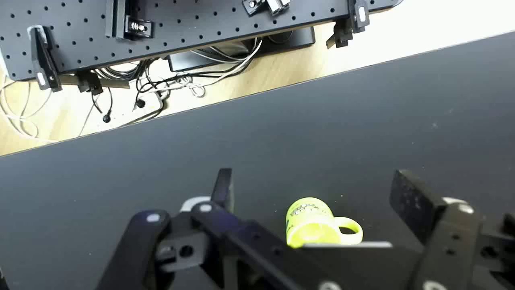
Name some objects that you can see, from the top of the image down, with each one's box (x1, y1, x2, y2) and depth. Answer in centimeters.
1. black perforated metal board: [0, 0, 348, 80]; 48.6 cm
2. white power strip: [97, 94, 163, 131]; 128.2 cm
3. yellow mug: [286, 197, 363, 248]; 44.0 cm

